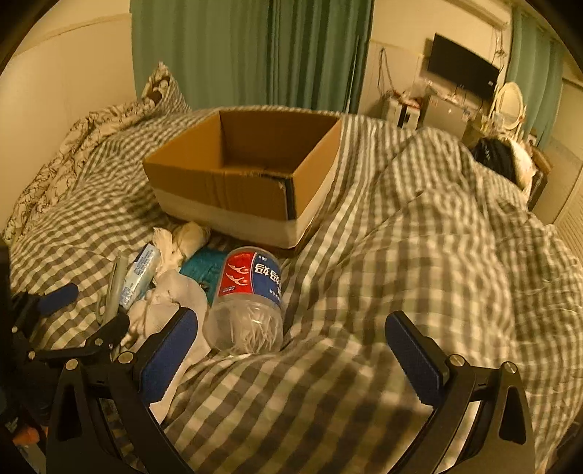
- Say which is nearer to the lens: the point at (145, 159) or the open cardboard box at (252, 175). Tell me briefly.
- The open cardboard box at (252, 175).
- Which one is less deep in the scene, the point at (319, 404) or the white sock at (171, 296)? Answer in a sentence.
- The point at (319, 404) is nearer the lens.
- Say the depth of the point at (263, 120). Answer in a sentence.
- It's about 33.1 centimetres away.
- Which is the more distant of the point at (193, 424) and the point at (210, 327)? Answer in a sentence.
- The point at (210, 327) is more distant.
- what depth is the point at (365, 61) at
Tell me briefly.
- Somewhere near 153.3 centimetres.
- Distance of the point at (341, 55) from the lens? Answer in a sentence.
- It's 158.0 centimetres away.
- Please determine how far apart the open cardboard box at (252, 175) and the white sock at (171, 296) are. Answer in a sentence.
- I'd say 11.9 centimetres.
